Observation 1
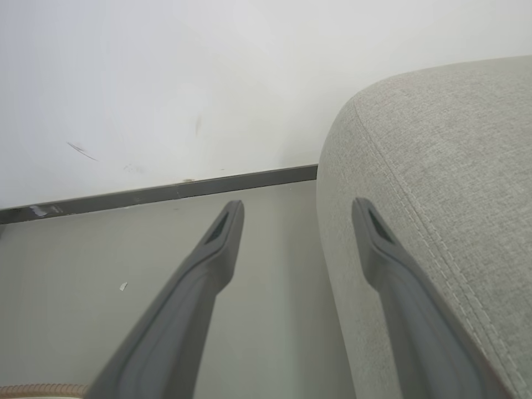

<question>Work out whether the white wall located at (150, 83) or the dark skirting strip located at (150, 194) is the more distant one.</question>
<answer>The dark skirting strip</answer>
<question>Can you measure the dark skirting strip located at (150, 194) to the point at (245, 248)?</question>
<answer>286 mm</answer>
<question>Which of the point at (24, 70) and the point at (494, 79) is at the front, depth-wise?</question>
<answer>The point at (494, 79)</answer>
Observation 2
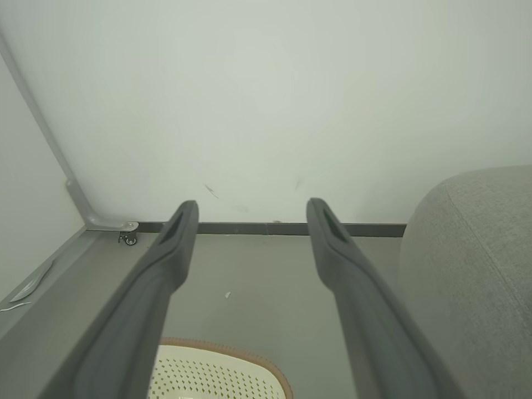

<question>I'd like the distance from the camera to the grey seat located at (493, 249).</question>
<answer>299 mm</answer>
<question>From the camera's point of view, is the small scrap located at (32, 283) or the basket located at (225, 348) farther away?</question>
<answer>The small scrap</answer>
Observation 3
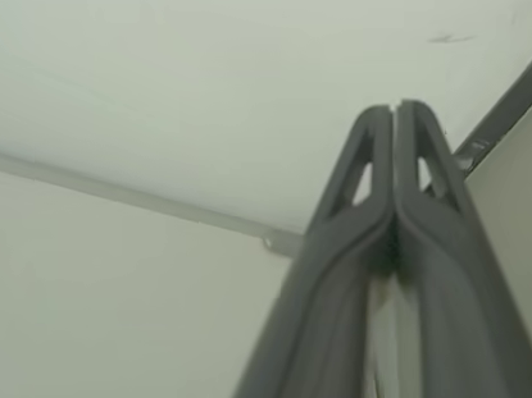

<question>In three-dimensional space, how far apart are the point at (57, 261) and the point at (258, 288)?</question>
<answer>291 mm</answer>
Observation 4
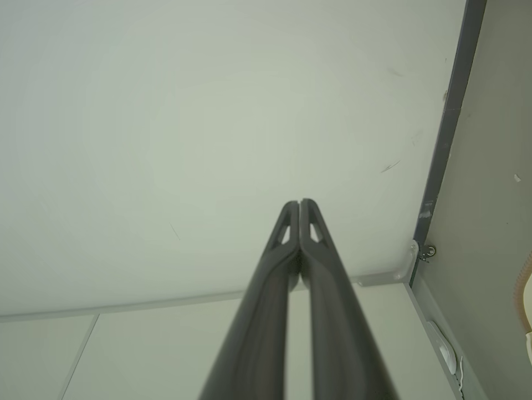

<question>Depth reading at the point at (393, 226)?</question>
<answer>870 mm</answer>
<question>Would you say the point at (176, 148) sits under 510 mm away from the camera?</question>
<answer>No</answer>
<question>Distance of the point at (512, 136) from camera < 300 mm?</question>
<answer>No</answer>
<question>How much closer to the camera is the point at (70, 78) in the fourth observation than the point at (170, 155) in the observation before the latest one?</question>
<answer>406 mm</answer>
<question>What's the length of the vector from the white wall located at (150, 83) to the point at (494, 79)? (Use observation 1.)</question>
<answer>494 mm</answer>
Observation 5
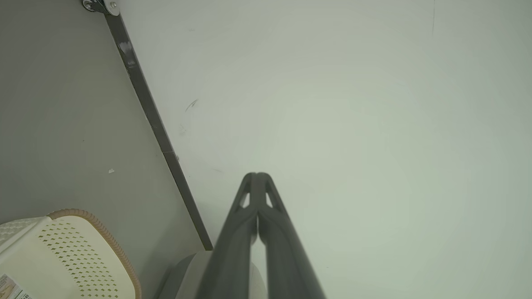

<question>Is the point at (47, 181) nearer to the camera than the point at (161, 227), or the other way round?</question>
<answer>The point at (47, 181)</answer>
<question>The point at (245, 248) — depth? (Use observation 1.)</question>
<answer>552 mm</answer>
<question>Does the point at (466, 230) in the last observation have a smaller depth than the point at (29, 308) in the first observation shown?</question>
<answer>No</answer>
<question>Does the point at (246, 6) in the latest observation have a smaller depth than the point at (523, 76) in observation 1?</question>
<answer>No</answer>
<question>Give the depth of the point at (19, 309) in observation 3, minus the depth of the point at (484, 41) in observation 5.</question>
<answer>370 mm</answer>
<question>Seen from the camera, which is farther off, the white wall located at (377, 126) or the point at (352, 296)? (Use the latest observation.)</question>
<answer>The point at (352, 296)</answer>
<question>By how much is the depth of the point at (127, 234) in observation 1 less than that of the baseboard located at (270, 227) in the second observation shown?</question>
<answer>195 mm</answer>
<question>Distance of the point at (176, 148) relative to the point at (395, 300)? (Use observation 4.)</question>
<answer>850 mm</answer>
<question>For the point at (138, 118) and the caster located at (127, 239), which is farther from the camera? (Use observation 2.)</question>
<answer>The caster located at (127, 239)</answer>
